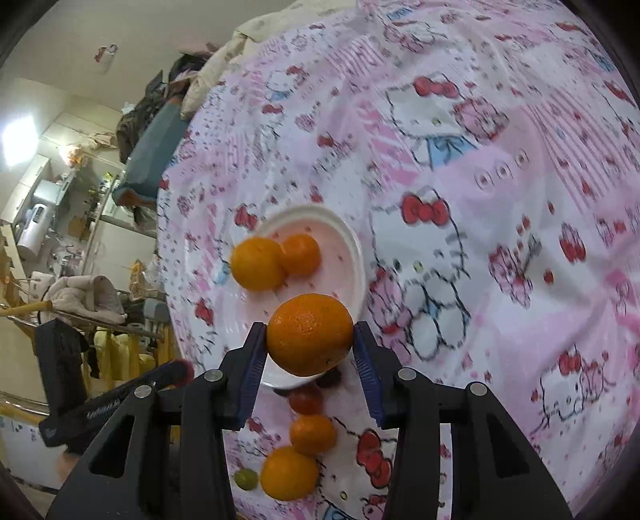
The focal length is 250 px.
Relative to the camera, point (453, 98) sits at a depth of 7 inches.
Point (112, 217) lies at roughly 78 inches from the camera.
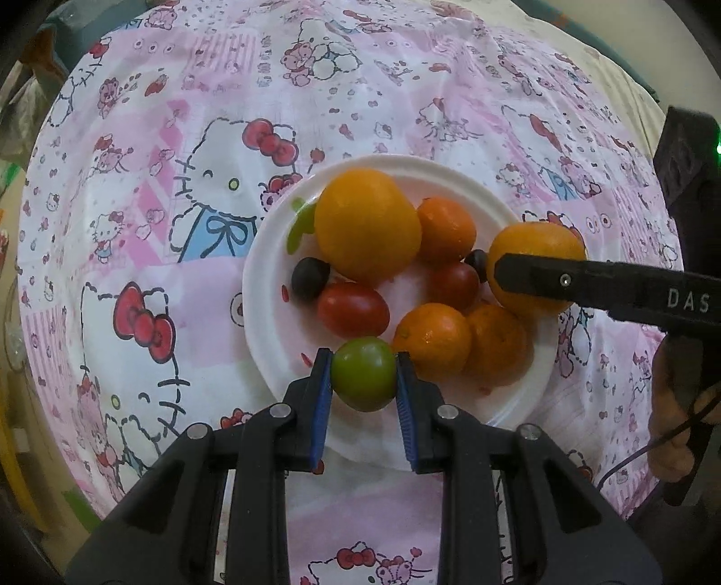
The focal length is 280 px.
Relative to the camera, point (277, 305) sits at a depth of 6 inches.
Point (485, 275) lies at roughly 7 inches from the camera.
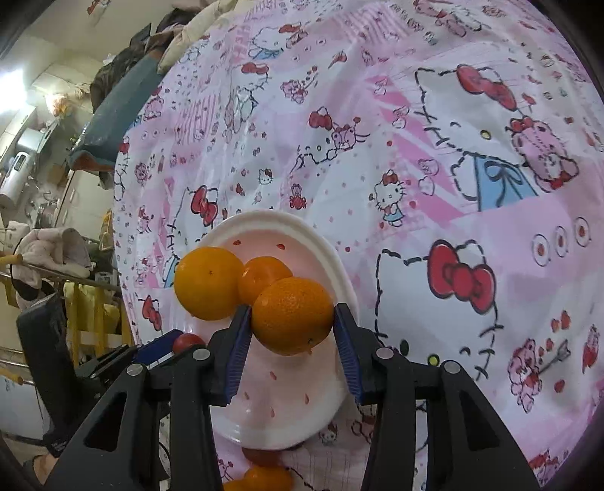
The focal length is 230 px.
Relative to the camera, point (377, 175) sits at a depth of 6 inches.
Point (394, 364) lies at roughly 3 inches from the camera.
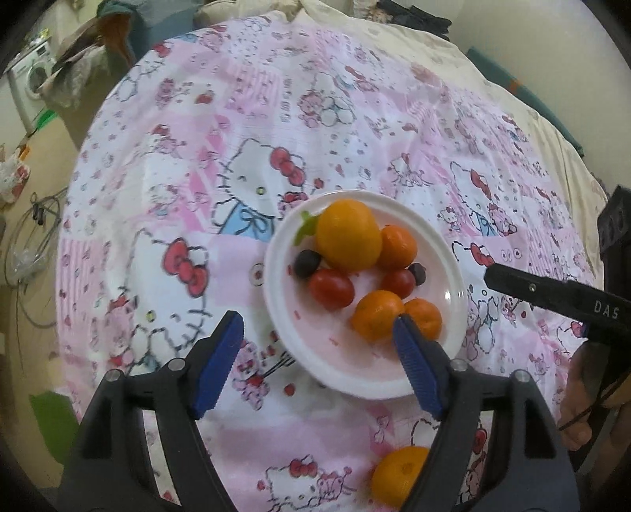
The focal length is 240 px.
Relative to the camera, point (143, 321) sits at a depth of 5 inches.
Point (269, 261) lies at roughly 7 inches from the camera.
